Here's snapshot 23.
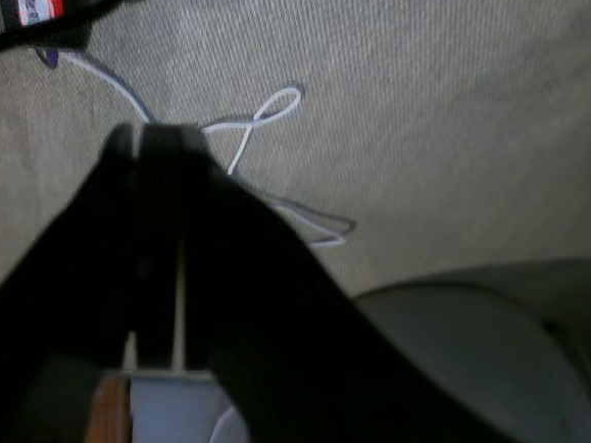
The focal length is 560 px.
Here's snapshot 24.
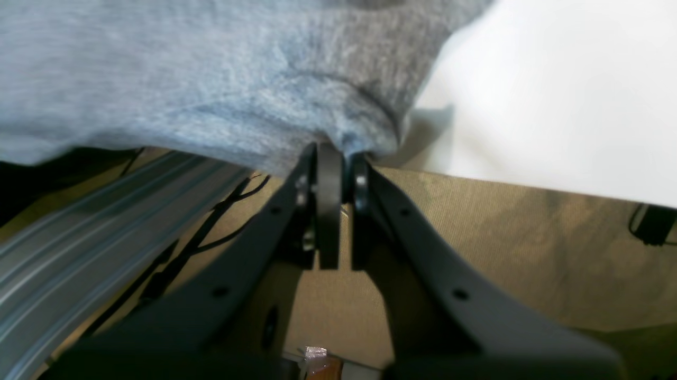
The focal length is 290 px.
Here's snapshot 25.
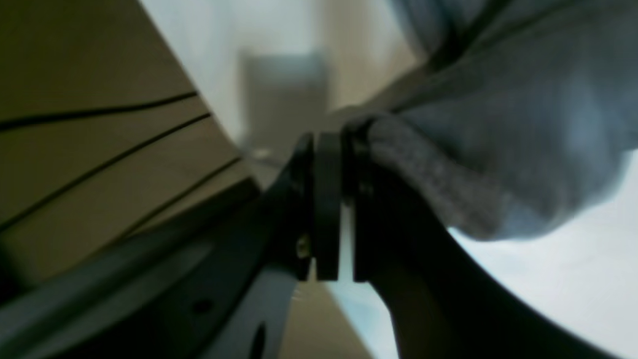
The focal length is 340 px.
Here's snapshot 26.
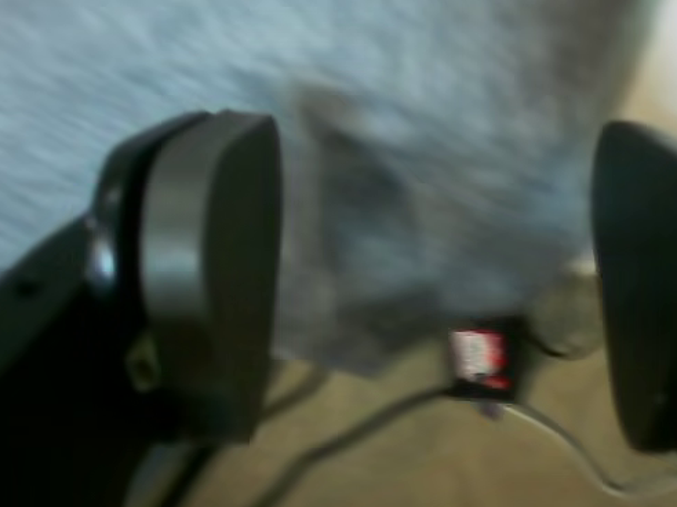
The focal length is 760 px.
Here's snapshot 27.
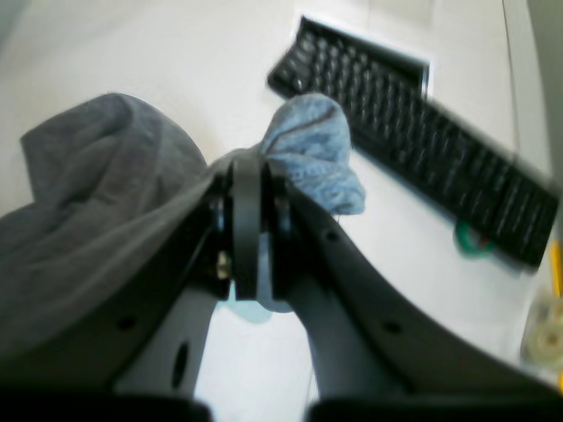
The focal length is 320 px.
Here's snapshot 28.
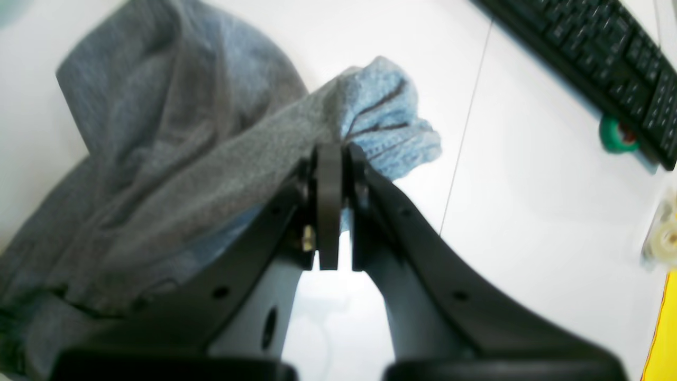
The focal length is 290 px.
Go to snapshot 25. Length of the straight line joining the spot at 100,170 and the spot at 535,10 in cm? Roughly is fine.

128 cm

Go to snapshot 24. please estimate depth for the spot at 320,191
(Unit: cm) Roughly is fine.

9 cm

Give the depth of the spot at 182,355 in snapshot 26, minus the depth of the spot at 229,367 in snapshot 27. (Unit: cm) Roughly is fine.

-23 cm

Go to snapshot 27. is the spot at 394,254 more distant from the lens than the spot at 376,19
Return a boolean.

false

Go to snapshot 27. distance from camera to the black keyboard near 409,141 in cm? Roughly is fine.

46 cm

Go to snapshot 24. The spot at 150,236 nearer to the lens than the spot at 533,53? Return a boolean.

false

